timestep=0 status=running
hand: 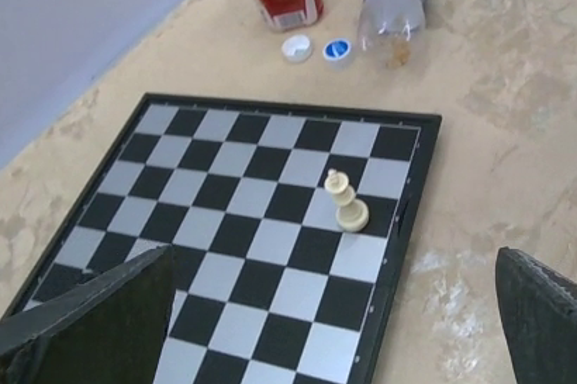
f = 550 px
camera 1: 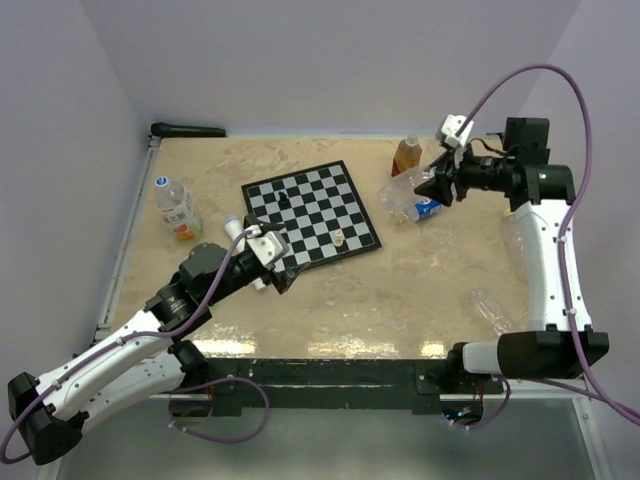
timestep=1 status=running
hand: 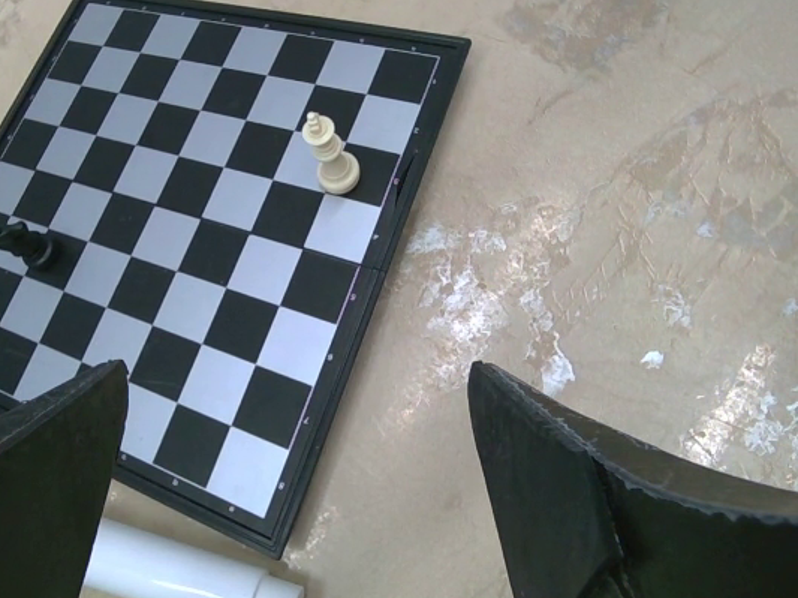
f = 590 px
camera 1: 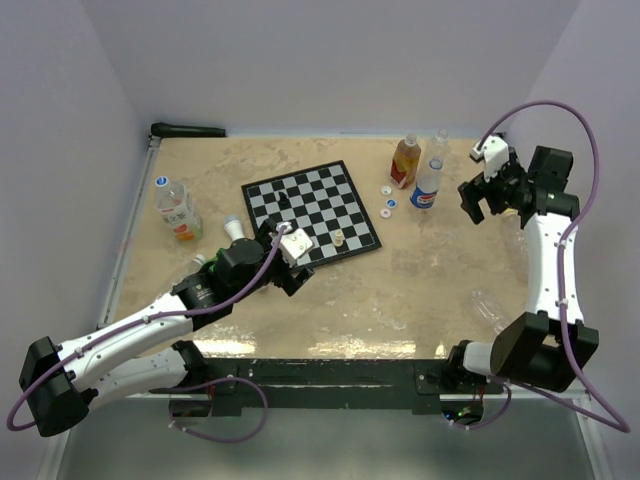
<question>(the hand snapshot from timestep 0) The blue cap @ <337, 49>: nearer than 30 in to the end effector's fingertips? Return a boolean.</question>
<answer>True</answer>
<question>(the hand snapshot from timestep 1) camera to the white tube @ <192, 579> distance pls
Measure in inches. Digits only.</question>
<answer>11</answer>
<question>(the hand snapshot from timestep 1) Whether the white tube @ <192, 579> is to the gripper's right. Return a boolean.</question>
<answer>False</answer>
